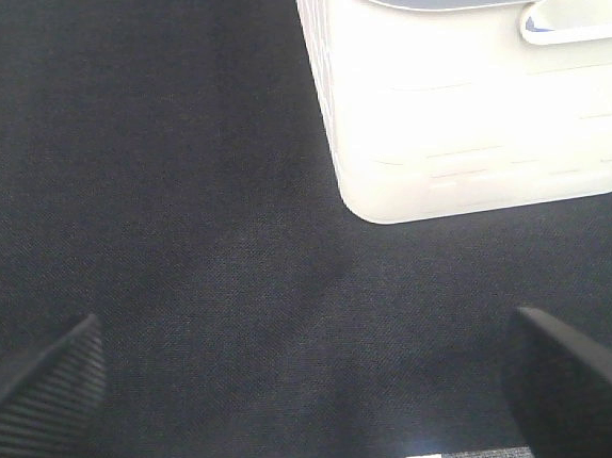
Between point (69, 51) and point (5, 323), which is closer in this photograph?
point (5, 323)

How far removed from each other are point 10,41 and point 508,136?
46.5cm

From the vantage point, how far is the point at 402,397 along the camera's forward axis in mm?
324

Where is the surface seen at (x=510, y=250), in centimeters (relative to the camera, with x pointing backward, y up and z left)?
(-37.6, -1.5, -14.2)

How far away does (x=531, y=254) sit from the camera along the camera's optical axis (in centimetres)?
37.4

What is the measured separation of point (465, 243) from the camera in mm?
380

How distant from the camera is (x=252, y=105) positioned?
1.498 feet

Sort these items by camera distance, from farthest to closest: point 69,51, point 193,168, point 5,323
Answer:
point 69,51
point 193,168
point 5,323

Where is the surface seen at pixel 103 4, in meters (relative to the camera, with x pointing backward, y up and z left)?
(-0.535, 0.227, 0.204)

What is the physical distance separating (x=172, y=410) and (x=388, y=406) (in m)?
0.128

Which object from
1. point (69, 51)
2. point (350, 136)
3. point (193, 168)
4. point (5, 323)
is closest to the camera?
point (350, 136)

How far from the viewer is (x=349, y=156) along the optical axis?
31.6cm

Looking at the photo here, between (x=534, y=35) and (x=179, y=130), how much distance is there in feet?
0.967

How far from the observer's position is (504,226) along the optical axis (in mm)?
386

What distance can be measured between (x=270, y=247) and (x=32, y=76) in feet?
0.941

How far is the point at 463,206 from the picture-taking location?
372mm

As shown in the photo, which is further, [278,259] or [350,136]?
[278,259]

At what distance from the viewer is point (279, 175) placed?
1.364ft

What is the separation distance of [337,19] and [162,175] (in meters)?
0.230

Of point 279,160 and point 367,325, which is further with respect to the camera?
point 279,160

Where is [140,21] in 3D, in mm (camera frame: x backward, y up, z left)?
(-520, 204, 163)

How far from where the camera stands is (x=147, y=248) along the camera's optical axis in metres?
0.382

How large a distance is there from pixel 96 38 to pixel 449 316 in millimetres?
410
